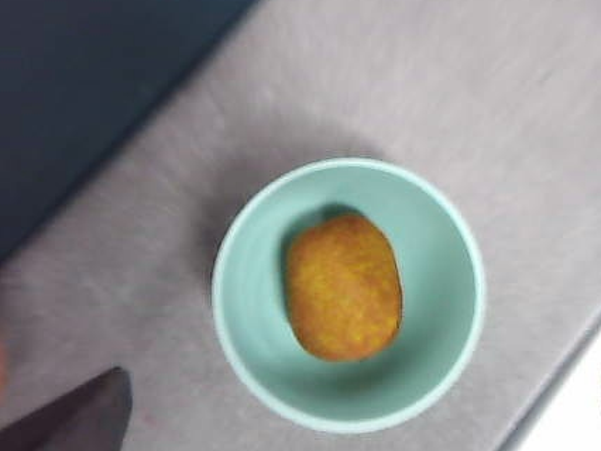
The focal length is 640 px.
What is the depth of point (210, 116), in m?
0.346
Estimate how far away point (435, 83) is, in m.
0.360
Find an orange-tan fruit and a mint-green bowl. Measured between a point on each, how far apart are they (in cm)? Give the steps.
Orange-tan fruit: pixel (342, 285), depth ≈ 29.8 cm
Mint-green bowl: pixel (249, 313), depth ≈ 30.7 cm
Offset in the image plane ≈ 4.7 cm
Depth offset = 30.7 - 29.8 = 0.9 cm
Straight-line distance = √(offset in the image plane² + depth offset²) = √(4.7² + 0.9²) = 4.8 cm
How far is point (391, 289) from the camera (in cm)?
30.4
